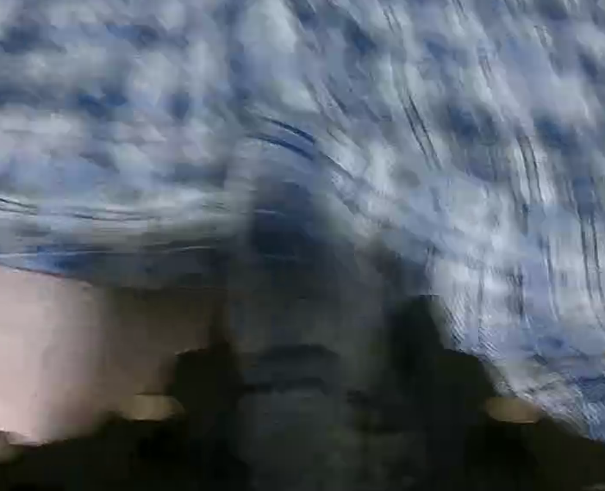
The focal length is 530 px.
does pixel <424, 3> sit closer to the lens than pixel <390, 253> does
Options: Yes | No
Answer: No
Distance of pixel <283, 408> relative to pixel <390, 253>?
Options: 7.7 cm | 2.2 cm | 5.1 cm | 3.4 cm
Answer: 5.1 cm
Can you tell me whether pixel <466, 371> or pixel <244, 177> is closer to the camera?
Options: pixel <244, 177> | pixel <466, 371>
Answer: pixel <466, 371>
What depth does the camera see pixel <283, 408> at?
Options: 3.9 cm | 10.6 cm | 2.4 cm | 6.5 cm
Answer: 10.6 cm
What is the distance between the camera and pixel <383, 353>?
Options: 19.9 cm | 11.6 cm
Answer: 11.6 cm
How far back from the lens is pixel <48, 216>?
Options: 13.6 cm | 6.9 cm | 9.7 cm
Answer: 13.6 cm
